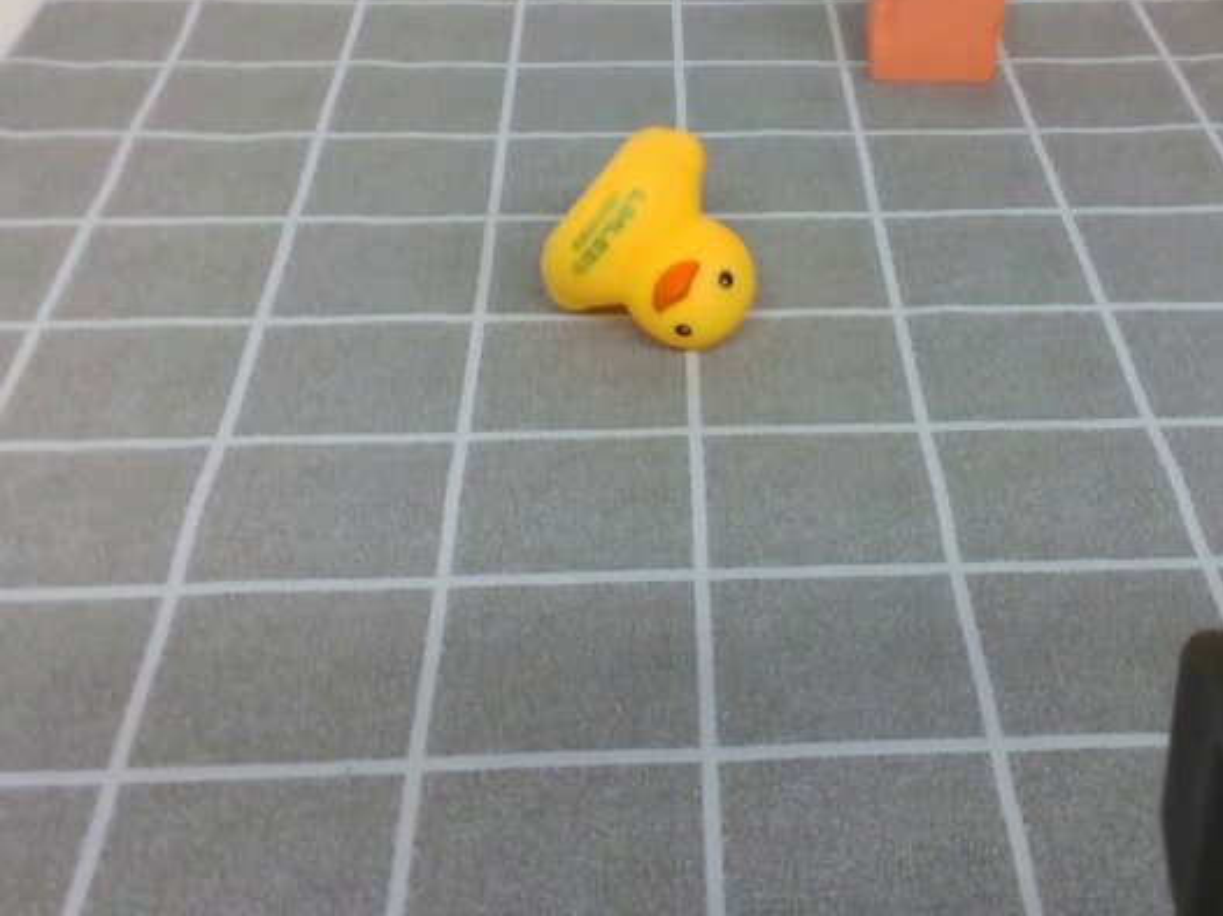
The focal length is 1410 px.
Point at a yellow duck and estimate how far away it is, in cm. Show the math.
Pixel: (638, 247)
Edges: (587, 188), (742, 317)
Size in pixels = sqrt((742 - 587)^2 + (317 - 188)^2) = 202 px
Physical size ≈ 4.5 cm
Depth = focal length * physical size / size in pixels = 1410 * 4.5 / 202 = 31.4 cm
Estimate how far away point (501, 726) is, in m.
0.246
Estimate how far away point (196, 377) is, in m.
0.312
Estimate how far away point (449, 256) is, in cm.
34.7
